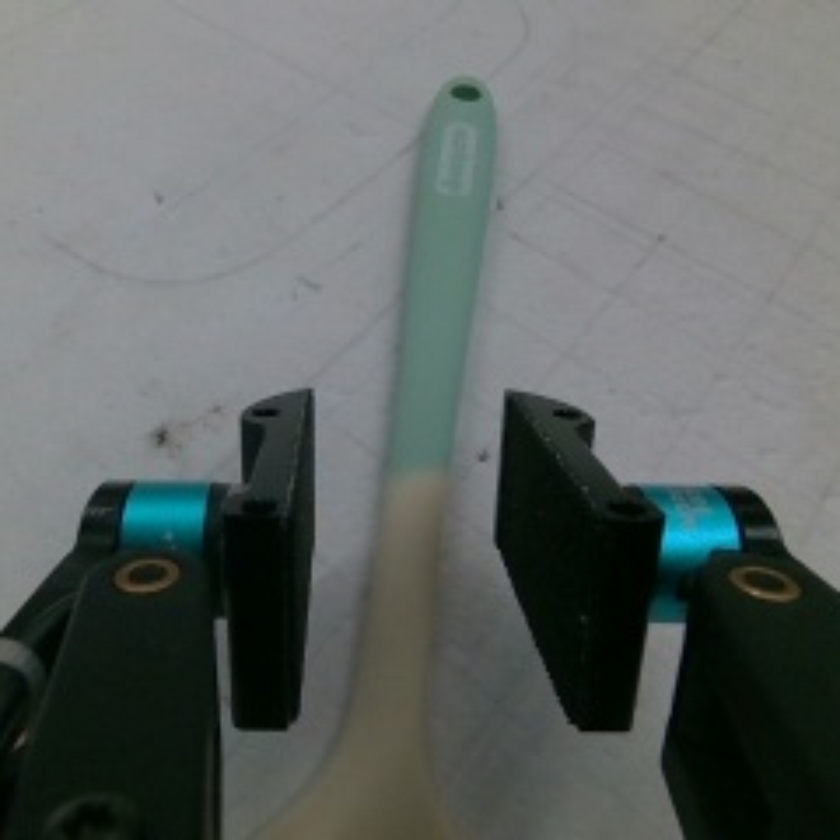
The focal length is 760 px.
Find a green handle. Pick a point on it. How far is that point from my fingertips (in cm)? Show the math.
Where the fingertips would meet: pixel (401, 470), depth ≈ 11.4 cm
Green handle: pixel (456, 152), depth ≈ 15.9 cm
Forward = object depth - fingertip depth = 15.9 - 11.4 = 4.5 cm
Right of the fingertips ≈ 1.6 cm
Down from the fingertips ≈ -6.4 cm
Total distance = sqrt(forward^2 + right^2 + down^2) = sqrt(4.5^2 + 1.6^2 + (-6.4)^2) = 8.0 cm
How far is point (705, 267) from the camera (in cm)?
15.2
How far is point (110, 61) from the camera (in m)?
0.183
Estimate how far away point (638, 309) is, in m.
0.145
